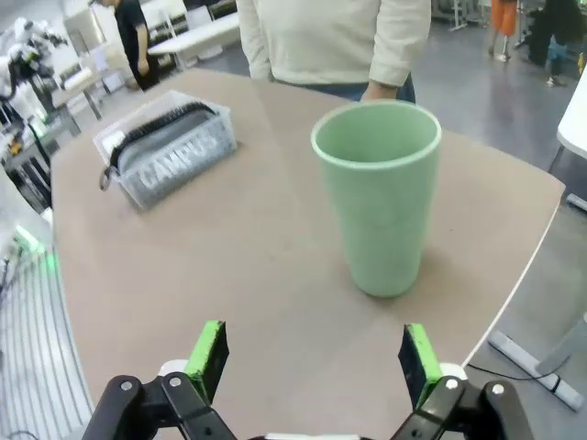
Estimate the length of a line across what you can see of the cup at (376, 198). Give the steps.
True size ≈ 7.6 cm
Endpoints: (335, 211), (434, 181)
Size in the image = √((434 - 335)² + (211 - 181)²) = 103 px
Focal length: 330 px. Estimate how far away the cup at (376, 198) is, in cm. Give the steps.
Distance = focal length × true size / size in the image = 330 × 7.6 / 103 = 24.3 cm
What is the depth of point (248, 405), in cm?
27.6
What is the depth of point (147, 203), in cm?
57.0
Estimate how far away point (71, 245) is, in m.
0.64
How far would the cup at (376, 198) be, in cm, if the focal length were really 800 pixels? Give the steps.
Distance = focal length × true size / size in the image = 800 × 7.6 / 103 = 59.0 cm
